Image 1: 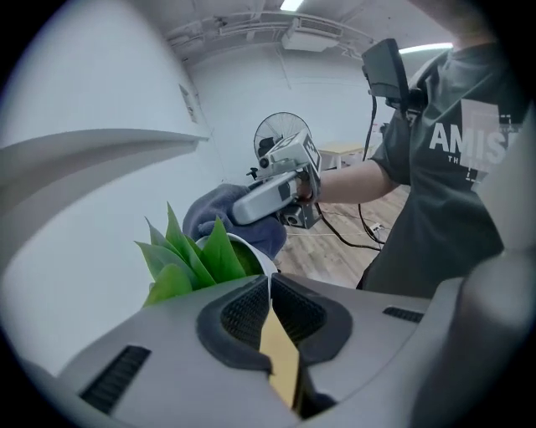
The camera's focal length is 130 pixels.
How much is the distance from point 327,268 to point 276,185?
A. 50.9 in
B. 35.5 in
A

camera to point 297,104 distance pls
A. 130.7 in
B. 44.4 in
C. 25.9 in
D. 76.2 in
D

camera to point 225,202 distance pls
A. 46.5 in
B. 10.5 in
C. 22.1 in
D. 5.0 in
D

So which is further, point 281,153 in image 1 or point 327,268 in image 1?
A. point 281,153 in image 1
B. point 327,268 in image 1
B

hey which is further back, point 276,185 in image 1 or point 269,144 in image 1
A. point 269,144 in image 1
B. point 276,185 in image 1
A

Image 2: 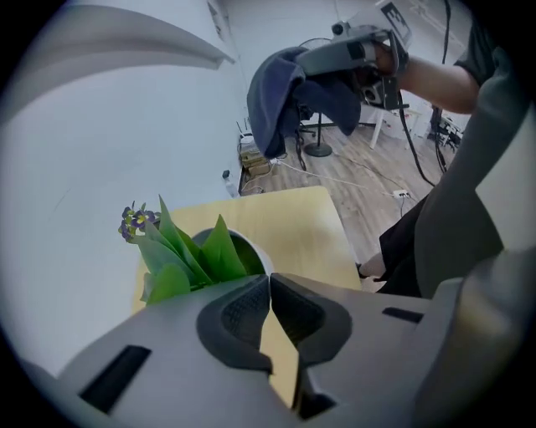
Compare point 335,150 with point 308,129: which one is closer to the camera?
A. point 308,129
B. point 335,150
B

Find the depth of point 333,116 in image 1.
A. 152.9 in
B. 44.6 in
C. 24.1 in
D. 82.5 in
D

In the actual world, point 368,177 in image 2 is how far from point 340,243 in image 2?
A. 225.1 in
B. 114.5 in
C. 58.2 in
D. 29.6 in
C

